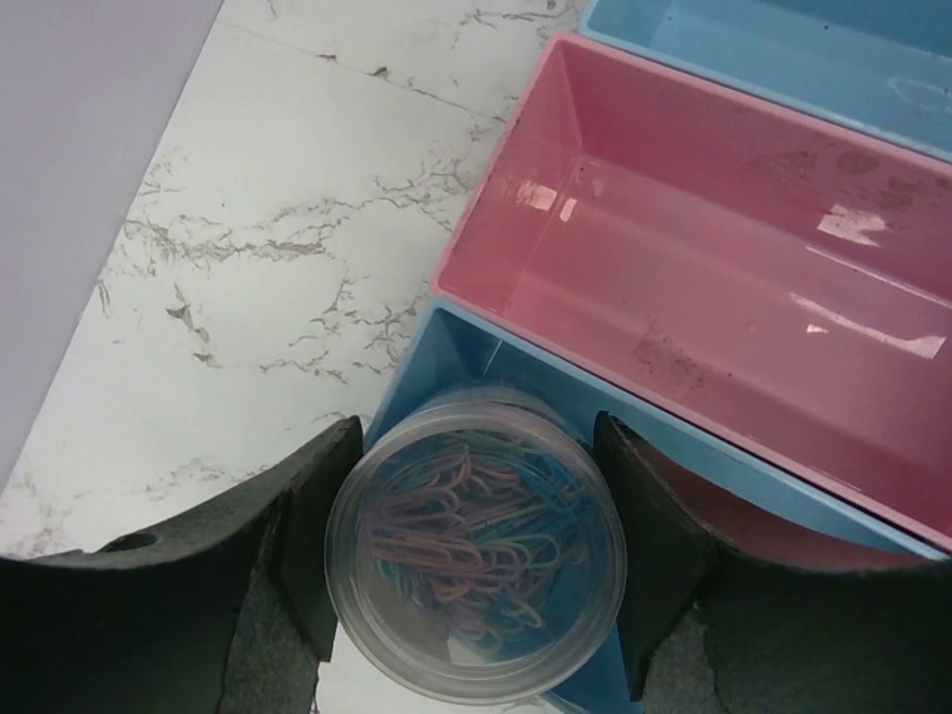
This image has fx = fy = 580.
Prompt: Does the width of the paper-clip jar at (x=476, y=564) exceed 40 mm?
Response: Yes.

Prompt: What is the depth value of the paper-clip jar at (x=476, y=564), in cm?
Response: 11.5 cm.

